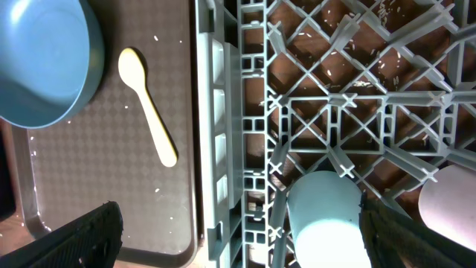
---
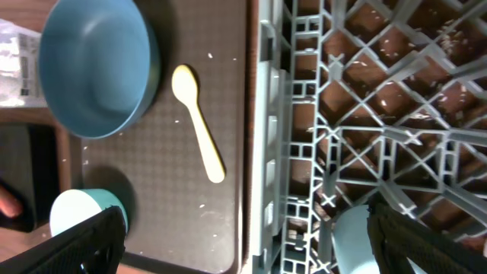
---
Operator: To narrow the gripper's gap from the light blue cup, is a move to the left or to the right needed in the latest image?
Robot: left
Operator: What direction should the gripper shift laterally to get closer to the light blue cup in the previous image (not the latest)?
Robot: left
